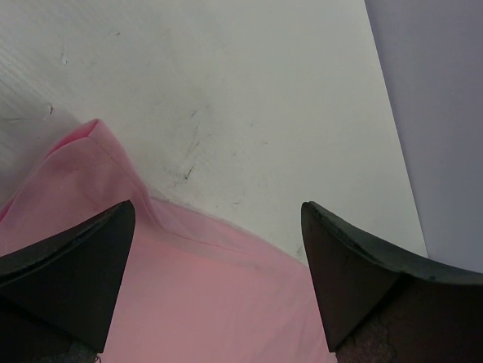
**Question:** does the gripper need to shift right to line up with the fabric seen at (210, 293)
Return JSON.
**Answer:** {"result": false}

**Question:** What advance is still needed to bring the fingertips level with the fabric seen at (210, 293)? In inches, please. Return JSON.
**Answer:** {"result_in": 0.3}

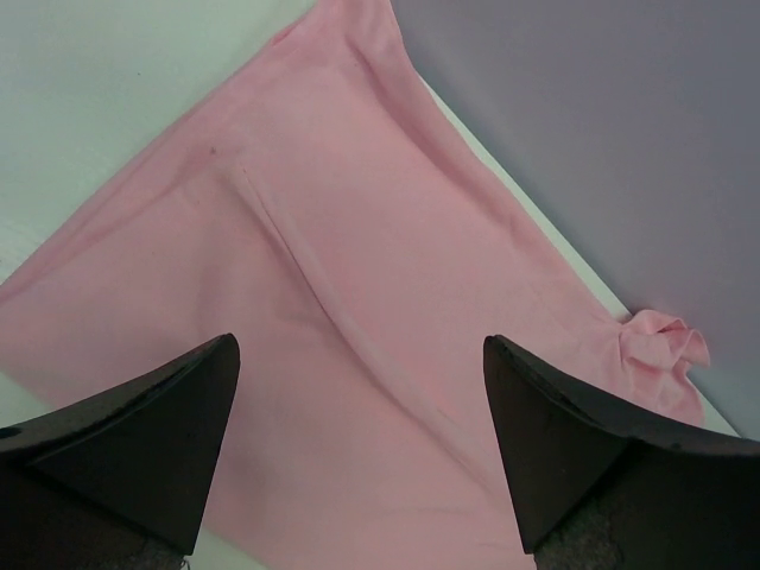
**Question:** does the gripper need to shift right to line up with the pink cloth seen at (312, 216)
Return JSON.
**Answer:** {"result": false}

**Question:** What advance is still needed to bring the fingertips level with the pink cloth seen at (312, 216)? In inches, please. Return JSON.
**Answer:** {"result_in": 5.0}

